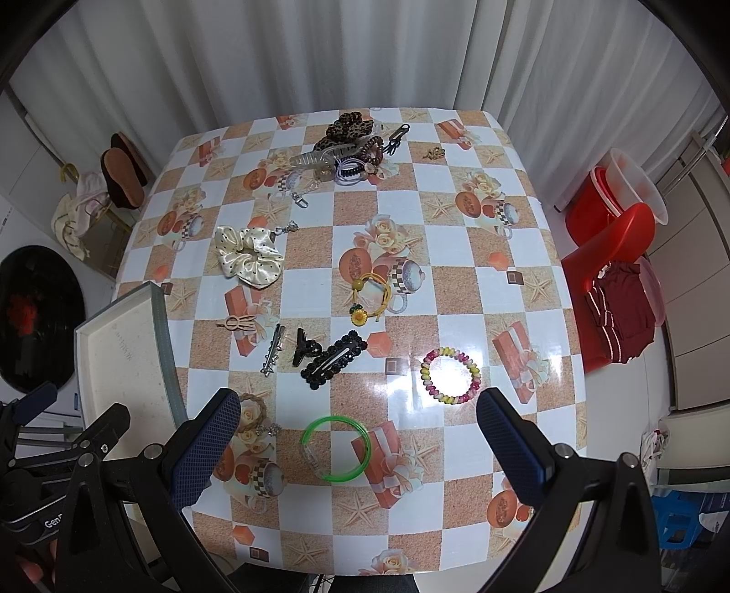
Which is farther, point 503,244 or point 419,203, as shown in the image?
point 419,203

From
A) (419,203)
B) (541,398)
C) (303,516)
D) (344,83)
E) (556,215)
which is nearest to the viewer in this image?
(303,516)

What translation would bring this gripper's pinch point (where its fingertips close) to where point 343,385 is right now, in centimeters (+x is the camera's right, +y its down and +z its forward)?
(-1.7, 4.7, 18.2)

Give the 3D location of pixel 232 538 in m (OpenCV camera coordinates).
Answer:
(-0.160, 0.289, 0.244)

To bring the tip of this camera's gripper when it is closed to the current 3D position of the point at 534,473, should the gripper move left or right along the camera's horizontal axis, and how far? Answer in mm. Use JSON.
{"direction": "right", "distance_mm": 50}

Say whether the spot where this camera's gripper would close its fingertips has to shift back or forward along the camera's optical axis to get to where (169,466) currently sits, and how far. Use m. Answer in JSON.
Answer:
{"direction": "back", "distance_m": 0.069}

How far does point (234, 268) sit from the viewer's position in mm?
347

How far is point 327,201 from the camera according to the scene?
396mm

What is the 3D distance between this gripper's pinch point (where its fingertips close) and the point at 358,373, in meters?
0.19

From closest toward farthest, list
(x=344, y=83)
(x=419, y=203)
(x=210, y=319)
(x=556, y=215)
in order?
(x=210, y=319), (x=419, y=203), (x=344, y=83), (x=556, y=215)

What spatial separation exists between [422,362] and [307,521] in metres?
0.24

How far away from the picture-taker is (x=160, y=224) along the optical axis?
0.40 metres

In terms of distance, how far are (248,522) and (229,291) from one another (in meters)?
0.31

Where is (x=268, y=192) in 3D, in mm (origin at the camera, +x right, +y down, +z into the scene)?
(-142, -191, 408)

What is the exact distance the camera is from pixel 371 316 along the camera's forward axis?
13.19 inches

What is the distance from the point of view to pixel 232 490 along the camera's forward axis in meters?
0.27

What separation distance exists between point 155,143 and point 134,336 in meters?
0.71

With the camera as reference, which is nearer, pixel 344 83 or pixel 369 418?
pixel 369 418

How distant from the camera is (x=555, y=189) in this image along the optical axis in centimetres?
86.7

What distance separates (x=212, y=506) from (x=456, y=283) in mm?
433

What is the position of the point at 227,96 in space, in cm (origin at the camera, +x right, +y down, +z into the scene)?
(-33.9, -56.0, 51.4)

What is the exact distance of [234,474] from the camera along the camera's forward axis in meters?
0.28

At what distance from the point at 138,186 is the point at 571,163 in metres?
1.52

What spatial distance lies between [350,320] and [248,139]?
0.44 metres

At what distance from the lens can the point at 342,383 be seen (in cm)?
31.2

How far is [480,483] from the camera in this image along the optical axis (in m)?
0.27
